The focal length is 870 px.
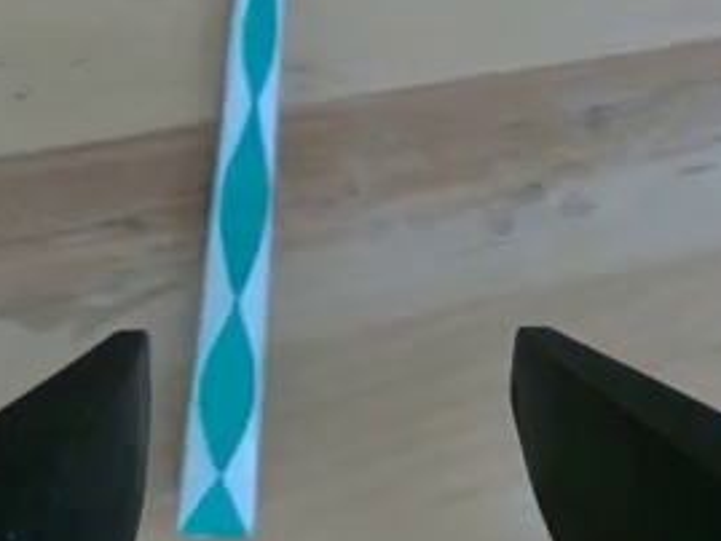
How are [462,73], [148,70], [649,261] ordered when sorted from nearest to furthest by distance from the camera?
[148,70]
[462,73]
[649,261]

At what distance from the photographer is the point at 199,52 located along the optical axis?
0.15 meters

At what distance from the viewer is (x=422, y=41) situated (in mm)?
160

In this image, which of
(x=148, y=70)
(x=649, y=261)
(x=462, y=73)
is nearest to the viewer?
(x=148, y=70)

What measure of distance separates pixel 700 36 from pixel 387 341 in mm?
88

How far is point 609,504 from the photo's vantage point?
0.09 meters

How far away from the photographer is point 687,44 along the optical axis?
0.18 m

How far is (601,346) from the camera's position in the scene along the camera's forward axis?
201 mm

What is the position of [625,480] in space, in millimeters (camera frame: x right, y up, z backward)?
(24, -19, -85)

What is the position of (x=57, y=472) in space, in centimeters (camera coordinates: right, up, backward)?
(-2.5, -1.6, -6.9)

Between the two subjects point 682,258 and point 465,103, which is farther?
point 682,258

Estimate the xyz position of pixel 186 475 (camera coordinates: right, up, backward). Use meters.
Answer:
(-0.034, -0.040, -0.169)

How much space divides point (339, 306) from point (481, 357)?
36 mm

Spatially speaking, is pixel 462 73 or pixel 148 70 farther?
pixel 462 73

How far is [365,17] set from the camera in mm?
155

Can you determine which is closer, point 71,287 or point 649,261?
point 71,287

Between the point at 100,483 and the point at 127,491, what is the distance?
11mm

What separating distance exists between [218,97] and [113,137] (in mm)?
20

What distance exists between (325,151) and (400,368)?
1.99 inches

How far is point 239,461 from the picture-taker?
0.555ft

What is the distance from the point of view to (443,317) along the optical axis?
0.18 metres

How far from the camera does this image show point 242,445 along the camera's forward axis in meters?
0.17
